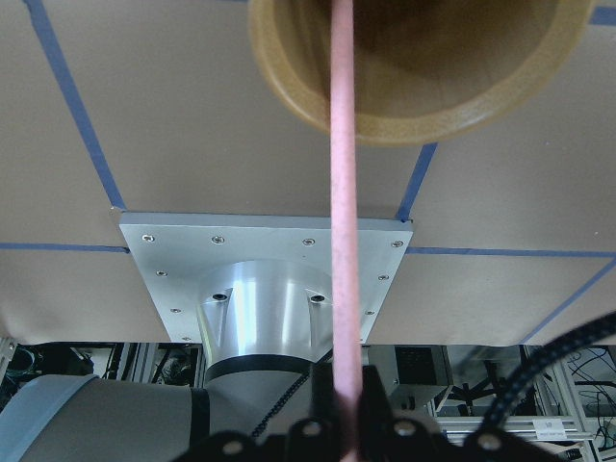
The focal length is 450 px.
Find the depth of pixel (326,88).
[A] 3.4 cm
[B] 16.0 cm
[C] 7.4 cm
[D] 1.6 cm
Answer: B
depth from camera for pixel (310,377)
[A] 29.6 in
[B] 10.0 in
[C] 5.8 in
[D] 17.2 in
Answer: C
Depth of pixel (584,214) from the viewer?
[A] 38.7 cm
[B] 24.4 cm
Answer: A
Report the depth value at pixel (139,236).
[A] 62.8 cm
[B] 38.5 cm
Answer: B
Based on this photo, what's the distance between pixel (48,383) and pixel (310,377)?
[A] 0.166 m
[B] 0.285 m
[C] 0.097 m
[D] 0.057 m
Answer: B
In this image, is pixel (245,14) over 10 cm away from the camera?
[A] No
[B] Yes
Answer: B
